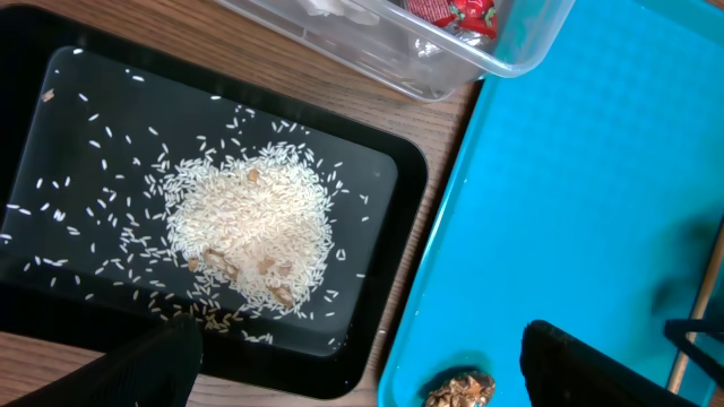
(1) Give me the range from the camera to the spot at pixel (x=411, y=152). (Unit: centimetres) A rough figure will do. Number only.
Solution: 25
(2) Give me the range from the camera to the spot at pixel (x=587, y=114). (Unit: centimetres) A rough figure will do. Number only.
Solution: 30
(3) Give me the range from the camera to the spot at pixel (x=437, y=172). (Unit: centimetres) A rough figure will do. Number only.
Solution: 29
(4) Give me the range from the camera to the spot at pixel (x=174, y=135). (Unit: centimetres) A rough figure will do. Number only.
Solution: 25
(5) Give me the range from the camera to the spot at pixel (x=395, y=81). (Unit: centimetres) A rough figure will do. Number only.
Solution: 27
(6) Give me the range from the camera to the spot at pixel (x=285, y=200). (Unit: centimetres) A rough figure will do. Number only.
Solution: 27
